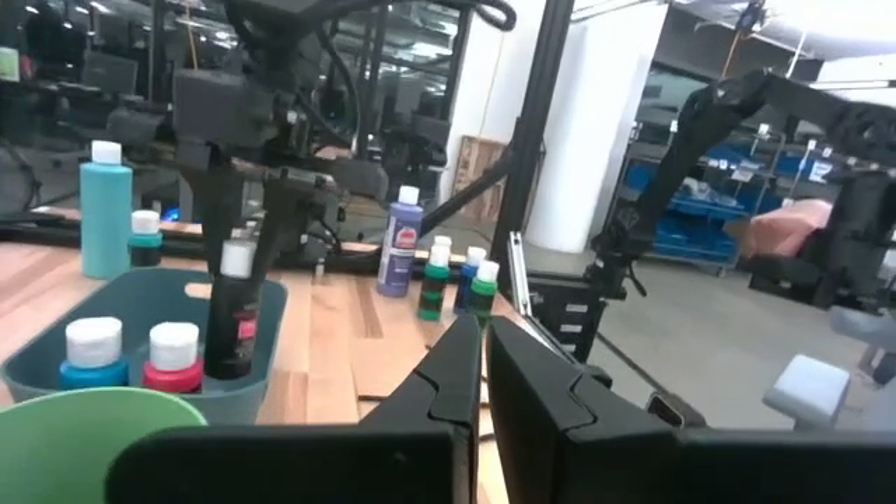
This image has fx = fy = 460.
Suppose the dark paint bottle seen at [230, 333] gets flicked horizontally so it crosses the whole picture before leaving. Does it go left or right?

right

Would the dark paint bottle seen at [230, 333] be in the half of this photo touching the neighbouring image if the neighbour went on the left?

yes

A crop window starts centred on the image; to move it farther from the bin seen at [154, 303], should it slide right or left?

right

